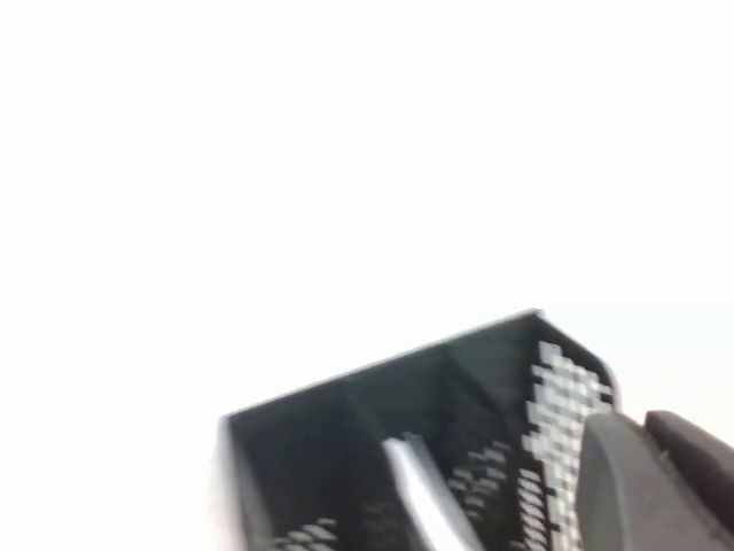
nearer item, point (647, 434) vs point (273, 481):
point (647, 434)
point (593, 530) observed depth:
103 mm
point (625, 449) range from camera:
95 mm
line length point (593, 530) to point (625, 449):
17 mm
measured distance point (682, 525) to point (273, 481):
464 mm
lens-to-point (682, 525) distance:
75 mm
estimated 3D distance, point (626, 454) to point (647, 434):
9 mm
